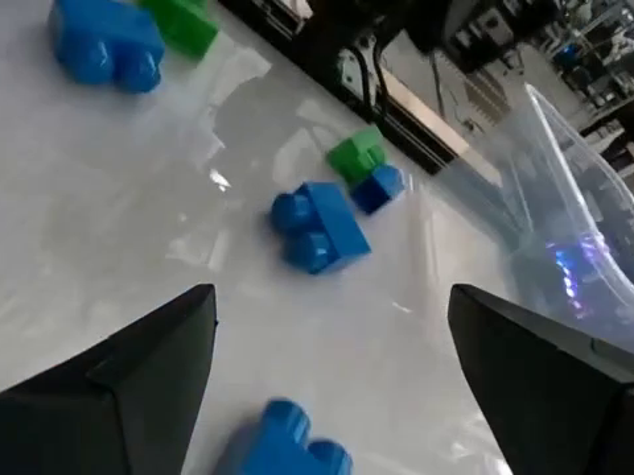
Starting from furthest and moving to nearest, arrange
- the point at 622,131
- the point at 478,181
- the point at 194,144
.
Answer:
the point at 622,131
the point at 478,181
the point at 194,144

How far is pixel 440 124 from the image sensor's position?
0.662 meters

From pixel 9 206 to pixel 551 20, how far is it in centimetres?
30.0

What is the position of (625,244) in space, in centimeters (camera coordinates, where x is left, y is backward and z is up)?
(-31.7, -45.7, -0.7)

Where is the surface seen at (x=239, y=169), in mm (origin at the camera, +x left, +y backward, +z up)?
(60, -327, 53)

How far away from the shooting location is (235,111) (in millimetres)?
364

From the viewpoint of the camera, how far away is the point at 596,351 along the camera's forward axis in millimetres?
72

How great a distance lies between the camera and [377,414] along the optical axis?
29.1 centimetres

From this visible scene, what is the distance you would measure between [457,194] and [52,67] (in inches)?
16.94

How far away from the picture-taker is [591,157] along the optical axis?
0.469m

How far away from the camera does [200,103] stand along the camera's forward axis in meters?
0.337

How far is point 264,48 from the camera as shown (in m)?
0.453

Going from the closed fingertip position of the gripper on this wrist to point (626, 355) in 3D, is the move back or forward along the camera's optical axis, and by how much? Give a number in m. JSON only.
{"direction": "back", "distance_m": 0.039}

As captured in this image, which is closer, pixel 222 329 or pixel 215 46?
pixel 222 329

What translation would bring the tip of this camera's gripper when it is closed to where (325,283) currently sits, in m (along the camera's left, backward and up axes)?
(-0.002, -0.216, -0.016)

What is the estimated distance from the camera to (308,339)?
11.23 inches

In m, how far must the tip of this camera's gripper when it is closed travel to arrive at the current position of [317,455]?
0.141

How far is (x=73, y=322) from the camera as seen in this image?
0.642 feet

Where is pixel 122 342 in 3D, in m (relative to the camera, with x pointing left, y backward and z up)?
(0.033, -0.071, -0.018)

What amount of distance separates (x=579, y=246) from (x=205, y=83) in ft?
1.012

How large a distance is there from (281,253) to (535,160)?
225 mm

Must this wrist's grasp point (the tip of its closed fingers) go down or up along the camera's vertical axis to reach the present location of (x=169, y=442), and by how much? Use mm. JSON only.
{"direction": "down", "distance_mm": 19}

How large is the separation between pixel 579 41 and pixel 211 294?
4996 mm

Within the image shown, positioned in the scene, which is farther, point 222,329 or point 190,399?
point 222,329

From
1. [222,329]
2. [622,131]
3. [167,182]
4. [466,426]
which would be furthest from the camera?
[622,131]

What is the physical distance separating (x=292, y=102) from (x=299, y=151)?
7.0 centimetres

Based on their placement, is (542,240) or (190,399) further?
(542,240)
